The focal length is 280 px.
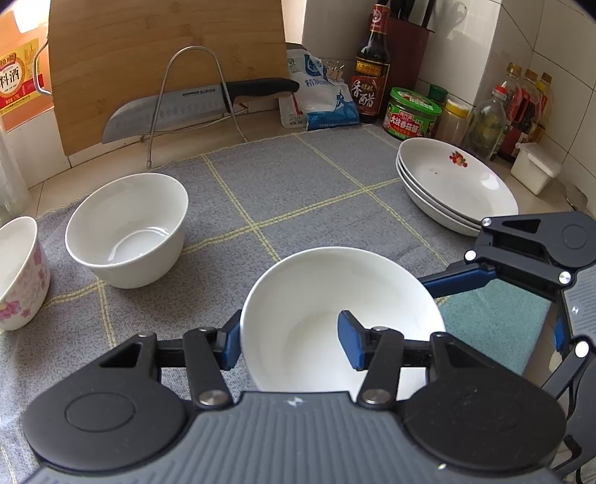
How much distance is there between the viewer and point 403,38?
1.261ft

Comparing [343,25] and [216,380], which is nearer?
[216,380]

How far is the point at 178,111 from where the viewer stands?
12.08 inches

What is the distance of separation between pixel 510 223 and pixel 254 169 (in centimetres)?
27.9

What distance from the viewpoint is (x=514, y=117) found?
434 mm

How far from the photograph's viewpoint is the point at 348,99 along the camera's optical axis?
431mm

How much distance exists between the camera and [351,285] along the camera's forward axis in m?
0.174

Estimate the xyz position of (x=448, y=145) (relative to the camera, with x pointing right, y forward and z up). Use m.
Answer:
(0.233, 0.352, 0.159)

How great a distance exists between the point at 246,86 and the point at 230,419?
0.395 metres

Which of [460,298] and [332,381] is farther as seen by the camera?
[460,298]

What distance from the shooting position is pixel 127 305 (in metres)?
0.187

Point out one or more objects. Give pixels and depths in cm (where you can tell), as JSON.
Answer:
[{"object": "wooden cutting board", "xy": [168, 56], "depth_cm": 26.5}, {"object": "pink-flowered bowl", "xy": [19, 272]}, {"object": "grey checked mat", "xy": [298, 186], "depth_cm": 31.1}, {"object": "plain white bowl", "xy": [127, 227], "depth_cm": 22.6}, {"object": "salt bag", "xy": [320, 97], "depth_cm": 40.9}, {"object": "knife", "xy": [194, 104], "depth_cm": 31.3}]

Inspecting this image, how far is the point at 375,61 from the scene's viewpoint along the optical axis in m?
0.391

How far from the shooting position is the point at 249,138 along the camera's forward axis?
0.387 meters

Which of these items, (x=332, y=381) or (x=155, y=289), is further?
(x=155, y=289)

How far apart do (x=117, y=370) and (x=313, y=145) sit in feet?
1.264

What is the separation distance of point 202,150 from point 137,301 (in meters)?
0.240

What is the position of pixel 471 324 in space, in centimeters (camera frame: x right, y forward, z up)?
(16.0, 20.8, -6.7)
